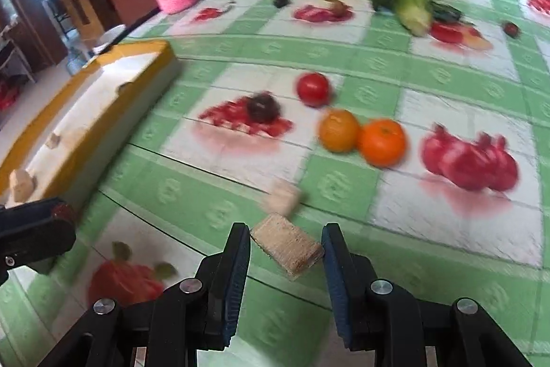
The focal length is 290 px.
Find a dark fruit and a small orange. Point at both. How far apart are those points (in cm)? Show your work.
Dark fruit: pixel (264, 110), depth ~ 23.9 cm
Small orange: pixel (337, 127), depth ~ 19.8 cm
Offset in the image plane ~ 5.6 cm
Depth offset = 23.9 - 19.8 = 4.1 cm
Total distance = sqrt(offset in the image plane**2 + depth offset**2) = sqrt(5.6**2 + 4.1**2) = 6.9 cm
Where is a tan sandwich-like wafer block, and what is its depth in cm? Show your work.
Pixel: (285, 242)
Opposite edges: (263, 219), (310, 265)
Apparent size = sqrt((310 - 263)**2 + (265 - 219)**2) = 66 px
True size ~ 2.6 cm
Depth = focal length * true size / apparent size = 290 * 2.6 / 66 = 11.4 cm
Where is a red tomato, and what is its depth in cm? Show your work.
Pixel: (314, 91)
Opposite edges: (296, 89), (330, 89)
Apparent size = 330 - 296 = 34 px
True size ~ 2.9 cm
Depth = focal length * true size / apparent size = 290 * 2.9 / 34 = 24.7 cm
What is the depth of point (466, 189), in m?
0.177
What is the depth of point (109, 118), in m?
0.239
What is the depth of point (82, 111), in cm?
33.6
